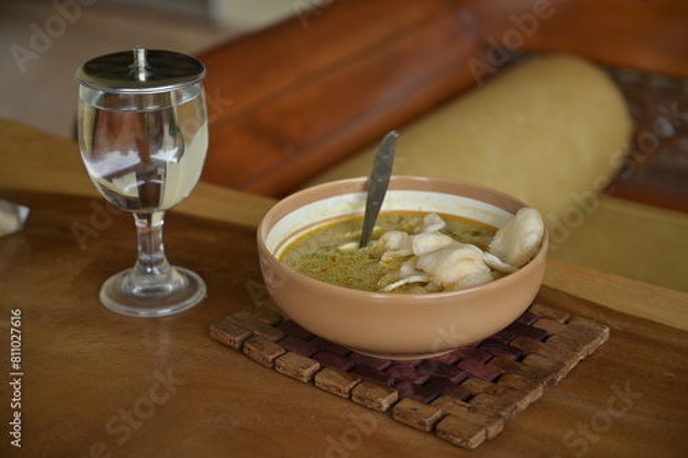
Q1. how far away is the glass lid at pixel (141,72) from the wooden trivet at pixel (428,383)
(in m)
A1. Approx. 0.262 m.

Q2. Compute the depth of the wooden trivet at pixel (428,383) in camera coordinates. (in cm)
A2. Approx. 80.8 cm.

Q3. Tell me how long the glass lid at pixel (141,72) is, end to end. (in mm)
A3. Approx. 80 mm.

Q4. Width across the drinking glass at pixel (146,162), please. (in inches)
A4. Approx. 2.9 in.

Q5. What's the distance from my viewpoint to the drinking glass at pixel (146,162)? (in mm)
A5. Approx. 867 mm.

